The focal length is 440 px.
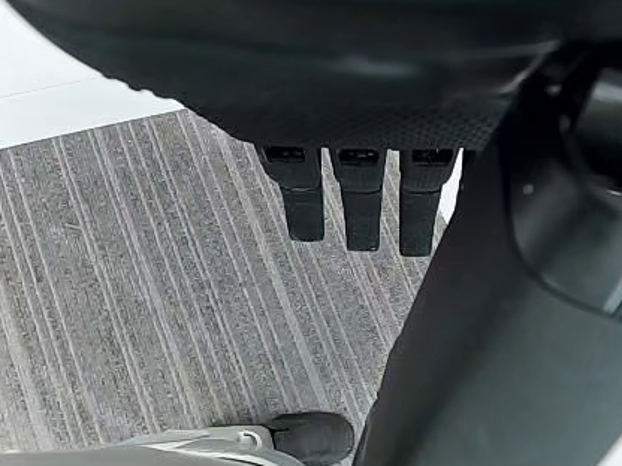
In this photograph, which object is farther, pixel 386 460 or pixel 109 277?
pixel 109 277

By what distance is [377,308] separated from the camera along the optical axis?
0.613 metres

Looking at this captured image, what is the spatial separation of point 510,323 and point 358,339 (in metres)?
0.573

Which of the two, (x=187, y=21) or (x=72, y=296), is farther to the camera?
(x=72, y=296)

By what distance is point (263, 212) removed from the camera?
65.3 centimetres

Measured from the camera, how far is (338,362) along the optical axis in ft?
1.914

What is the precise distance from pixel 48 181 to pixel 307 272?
0.345 metres

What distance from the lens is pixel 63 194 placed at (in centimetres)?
64.1

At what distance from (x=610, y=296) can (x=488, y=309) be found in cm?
1.1

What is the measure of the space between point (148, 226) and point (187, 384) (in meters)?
0.213

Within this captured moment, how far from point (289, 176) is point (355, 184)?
0.021 meters

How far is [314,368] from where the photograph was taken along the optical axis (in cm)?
58.0

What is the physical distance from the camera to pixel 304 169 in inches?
5.15

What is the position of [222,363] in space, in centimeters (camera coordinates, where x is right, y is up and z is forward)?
(-11.1, -16.6, 57.8)

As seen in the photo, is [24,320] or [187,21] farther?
[24,320]

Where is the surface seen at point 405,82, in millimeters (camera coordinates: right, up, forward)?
(11, 17, 51)

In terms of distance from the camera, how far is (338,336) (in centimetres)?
59.5

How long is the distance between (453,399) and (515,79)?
0.036 meters

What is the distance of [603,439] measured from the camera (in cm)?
4.4

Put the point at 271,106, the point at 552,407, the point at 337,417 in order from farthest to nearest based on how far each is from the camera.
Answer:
the point at 337,417
the point at 271,106
the point at 552,407

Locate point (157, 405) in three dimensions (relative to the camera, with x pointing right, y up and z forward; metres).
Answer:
(-0.182, -0.209, 0.558)

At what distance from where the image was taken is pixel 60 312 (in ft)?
1.940

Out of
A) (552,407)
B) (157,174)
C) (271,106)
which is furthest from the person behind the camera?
(157,174)
